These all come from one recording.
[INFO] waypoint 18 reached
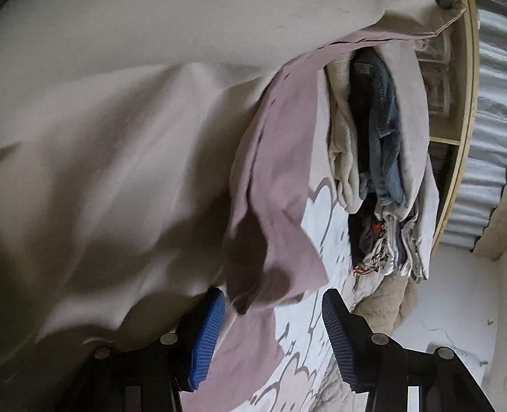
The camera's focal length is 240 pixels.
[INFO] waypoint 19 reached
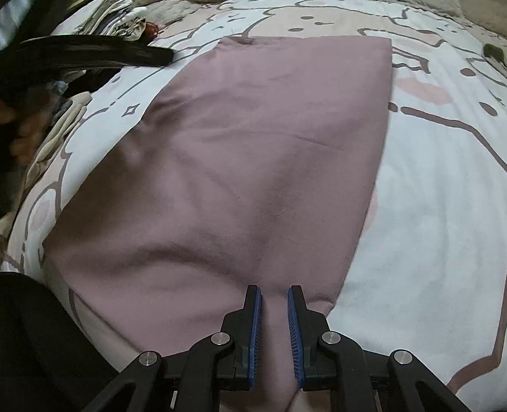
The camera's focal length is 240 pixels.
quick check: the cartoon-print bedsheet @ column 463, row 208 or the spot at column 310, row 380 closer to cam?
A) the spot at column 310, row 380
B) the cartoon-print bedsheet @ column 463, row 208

A) the spot at column 310, row 380

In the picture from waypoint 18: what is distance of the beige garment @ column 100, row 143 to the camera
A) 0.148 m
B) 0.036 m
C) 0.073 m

C) 0.073 m

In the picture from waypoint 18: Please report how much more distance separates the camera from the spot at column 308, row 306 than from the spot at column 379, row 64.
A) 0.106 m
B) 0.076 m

B) 0.076 m

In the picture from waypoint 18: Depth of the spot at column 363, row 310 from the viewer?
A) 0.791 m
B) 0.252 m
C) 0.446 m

A) 0.791 m

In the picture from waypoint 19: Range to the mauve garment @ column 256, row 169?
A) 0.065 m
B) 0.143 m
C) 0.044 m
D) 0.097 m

B) 0.143 m

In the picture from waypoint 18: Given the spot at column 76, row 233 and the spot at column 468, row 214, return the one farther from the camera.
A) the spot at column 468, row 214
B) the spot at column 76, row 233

A) the spot at column 468, row 214

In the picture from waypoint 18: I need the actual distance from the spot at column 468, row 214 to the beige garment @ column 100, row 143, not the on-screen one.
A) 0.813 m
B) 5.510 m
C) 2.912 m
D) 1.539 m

D) 1.539 m

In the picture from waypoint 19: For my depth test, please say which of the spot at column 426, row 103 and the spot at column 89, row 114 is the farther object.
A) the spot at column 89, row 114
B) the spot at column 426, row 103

A) the spot at column 89, row 114

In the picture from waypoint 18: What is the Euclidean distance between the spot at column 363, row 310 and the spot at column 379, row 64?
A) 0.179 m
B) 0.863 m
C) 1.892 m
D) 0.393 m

B) 0.863 m

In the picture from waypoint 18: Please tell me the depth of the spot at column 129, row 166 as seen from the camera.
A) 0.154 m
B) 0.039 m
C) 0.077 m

C) 0.077 m

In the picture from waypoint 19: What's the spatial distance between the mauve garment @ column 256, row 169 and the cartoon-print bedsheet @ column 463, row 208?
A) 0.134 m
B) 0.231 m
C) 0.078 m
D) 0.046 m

A) 0.134 m

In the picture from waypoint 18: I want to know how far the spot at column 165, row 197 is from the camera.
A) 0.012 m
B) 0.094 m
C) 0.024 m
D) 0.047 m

B) 0.094 m

